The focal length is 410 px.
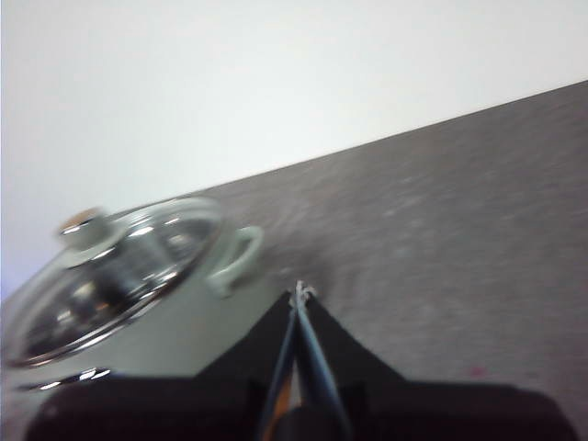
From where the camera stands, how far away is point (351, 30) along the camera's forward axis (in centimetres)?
68.3

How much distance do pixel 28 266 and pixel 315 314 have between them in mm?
1352

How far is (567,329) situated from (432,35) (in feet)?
1.653

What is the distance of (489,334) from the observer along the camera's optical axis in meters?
0.337

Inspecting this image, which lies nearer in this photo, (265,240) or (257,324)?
(257,324)

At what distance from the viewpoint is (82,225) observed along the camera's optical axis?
378mm

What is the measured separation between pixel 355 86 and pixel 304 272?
38.2 centimetres

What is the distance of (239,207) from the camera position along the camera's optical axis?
787 mm

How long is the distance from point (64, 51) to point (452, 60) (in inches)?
29.57

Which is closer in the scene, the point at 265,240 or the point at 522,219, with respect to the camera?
the point at 522,219

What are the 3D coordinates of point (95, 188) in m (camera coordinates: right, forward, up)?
(-0.511, 1.031, 0.076)

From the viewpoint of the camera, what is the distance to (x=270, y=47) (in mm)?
735

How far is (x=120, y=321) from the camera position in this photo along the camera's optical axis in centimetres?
31.1

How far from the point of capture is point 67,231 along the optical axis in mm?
377

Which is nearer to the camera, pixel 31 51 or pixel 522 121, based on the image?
pixel 522 121

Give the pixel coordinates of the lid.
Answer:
(116, 277)

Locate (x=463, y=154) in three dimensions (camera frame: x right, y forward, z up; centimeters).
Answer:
(23.6, 60.4, 9.4)

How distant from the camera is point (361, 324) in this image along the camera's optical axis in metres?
0.404
